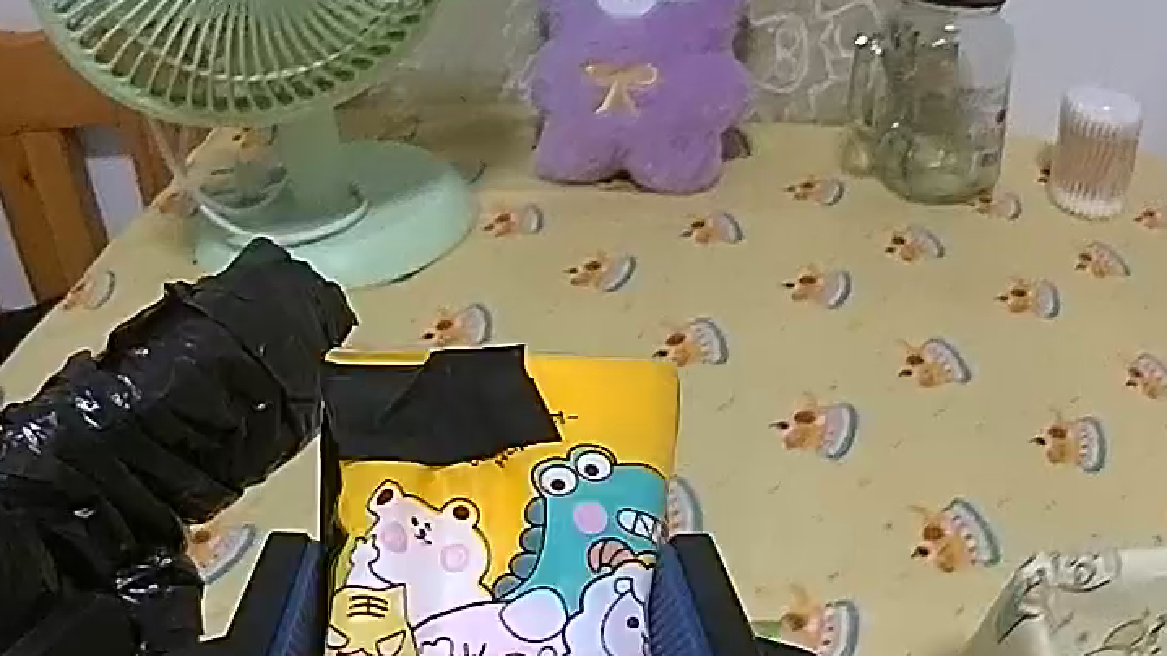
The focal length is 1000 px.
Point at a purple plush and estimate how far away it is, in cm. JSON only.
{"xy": [640, 21], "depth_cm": 56.8}
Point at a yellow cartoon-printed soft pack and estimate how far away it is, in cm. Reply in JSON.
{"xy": [495, 624], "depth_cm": 11.0}
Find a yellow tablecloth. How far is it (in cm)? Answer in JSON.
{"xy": [951, 364], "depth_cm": 43.7}
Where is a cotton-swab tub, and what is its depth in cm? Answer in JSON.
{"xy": [1096, 153], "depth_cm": 52.4}
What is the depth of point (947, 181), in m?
0.561
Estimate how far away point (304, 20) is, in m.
0.434
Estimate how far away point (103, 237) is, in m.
0.841
